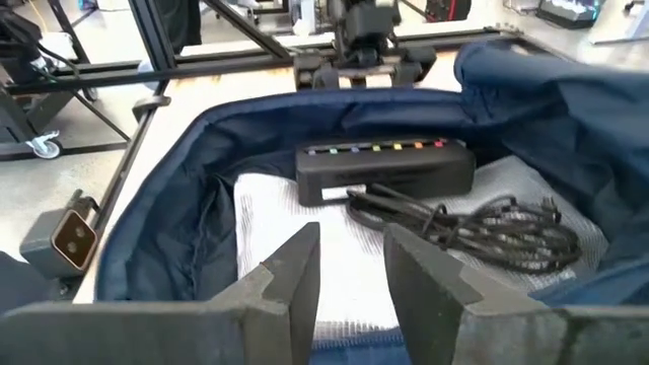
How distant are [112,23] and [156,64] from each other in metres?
3.554

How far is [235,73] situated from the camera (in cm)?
64.0

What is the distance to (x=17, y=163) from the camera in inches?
64.96

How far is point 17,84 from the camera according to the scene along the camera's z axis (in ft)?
1.954

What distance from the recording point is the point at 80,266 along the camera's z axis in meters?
0.295

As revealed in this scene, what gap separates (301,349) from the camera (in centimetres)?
6.8

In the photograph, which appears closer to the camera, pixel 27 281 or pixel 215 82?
pixel 27 281

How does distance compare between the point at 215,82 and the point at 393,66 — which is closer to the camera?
the point at 393,66

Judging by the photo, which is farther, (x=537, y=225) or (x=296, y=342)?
(x=537, y=225)

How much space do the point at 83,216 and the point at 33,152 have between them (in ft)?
5.932

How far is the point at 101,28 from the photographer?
3.180 m

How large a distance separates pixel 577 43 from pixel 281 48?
313.8 cm

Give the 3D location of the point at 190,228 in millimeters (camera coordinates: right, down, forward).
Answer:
(-126, 45, 312)

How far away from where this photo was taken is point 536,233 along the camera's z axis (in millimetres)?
241

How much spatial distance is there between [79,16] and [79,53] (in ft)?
6.705

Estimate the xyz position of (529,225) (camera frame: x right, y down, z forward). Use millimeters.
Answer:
(154, 33, 244)

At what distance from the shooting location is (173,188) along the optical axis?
0.301 m

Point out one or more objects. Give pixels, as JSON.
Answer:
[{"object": "crinkly clear plastic bag", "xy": [266, 216]}, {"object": "coiled black cable", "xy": [466, 223]}]
